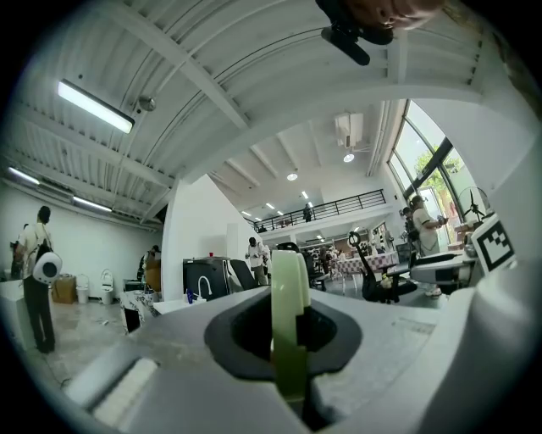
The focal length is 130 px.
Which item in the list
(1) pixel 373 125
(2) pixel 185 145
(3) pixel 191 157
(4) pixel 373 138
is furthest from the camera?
(4) pixel 373 138

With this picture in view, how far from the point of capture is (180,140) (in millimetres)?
1376

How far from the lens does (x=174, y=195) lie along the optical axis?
1.752 metres

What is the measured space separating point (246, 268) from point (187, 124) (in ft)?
6.437

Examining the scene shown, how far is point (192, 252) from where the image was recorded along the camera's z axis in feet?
6.447

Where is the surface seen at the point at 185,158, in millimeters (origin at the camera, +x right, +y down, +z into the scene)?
(-1439, -1026, 1703)

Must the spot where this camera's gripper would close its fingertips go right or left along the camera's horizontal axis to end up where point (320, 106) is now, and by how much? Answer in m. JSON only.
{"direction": "right", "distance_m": 0.455}

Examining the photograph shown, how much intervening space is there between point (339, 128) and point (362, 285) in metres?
4.892

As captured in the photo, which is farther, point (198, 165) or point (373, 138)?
point (373, 138)

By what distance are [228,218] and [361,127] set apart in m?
5.559

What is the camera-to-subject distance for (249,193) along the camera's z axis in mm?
8103

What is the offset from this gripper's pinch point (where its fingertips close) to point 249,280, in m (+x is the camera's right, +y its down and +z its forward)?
(-0.281, 0.579, 1.180)

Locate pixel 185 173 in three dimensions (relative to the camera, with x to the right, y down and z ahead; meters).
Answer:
(-1.463, -0.792, 1.785)

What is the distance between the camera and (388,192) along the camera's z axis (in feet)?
15.152

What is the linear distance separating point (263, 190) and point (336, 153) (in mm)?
4592

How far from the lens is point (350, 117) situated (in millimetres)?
3134

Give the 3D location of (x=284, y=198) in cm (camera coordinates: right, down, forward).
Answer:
(54.6, -132.9, 742.2)

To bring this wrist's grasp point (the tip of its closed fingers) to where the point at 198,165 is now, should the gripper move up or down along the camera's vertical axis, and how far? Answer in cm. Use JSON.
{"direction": "up", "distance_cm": 87.2}

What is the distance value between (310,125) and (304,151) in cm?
150.2

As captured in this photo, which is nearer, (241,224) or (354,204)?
(241,224)

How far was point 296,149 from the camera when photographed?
18.068 ft

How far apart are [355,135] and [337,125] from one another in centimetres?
92.8

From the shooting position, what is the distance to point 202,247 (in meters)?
2.372

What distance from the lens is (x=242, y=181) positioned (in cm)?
732.5

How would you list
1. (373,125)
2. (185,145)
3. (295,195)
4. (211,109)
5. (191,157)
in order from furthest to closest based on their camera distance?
(295,195) > (373,125) > (191,157) > (185,145) > (211,109)

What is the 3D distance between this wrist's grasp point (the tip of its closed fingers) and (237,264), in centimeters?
124.9

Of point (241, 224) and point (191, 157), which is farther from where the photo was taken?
point (241, 224)
